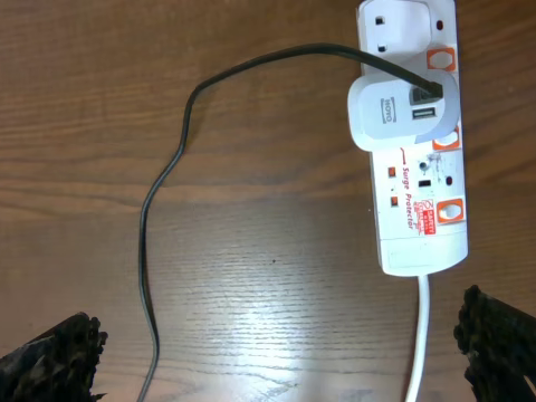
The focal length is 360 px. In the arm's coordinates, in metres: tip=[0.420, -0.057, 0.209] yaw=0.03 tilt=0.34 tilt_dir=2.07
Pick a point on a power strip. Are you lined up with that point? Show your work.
Power strip: pixel (407, 28)
Going straight down, the gripper lands at: (306, 209)
Error right in the picture ≈ 0.068 m
Error up in the picture ≈ 0.132 m
Picture right, in the arm's axes = (cos(yaw), sin(yaw)) = (cos(0.03), sin(0.03)) = (1.000, 0.030)
Picture up, in the arm's axes = (-sin(yaw), cos(yaw)) = (-0.030, 1.000)
Move = error right · picture right + error up · picture up = 0.068 · (1.000, 0.030) + 0.132 · (-0.030, 1.000) = (0.064, 0.134) m
New position = tip + move = (0.420, -0.057) + (0.064, 0.134) = (0.484, 0.077) m
Distance to move = √(0.064² + 0.134²) = 0.148 m
Lined up (within 0.02 m)? 0.148 ≥ 0.02, so no
